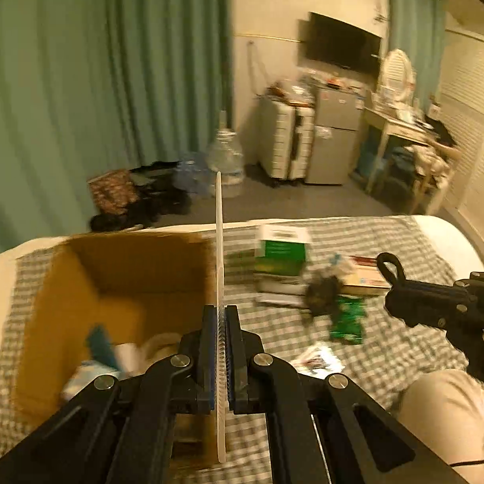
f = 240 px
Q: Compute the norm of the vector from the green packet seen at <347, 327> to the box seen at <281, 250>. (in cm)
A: 17.7
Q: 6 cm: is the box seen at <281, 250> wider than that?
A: yep
